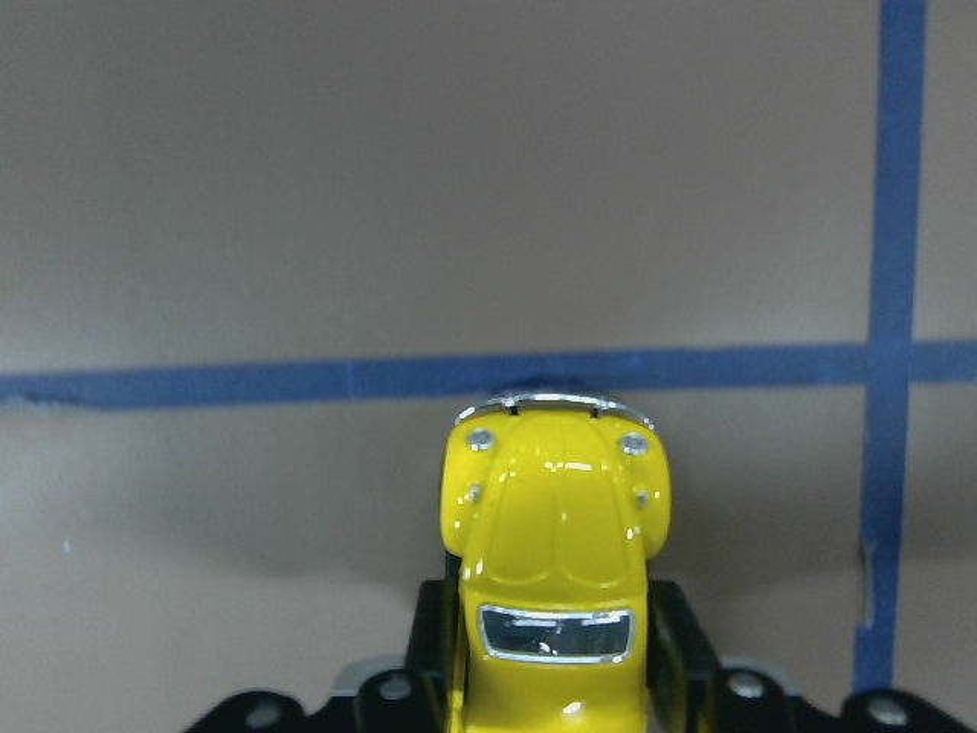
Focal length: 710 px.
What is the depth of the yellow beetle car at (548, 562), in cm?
14.3
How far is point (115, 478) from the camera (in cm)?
16.3
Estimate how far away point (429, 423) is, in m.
0.16
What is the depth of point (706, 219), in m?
0.16
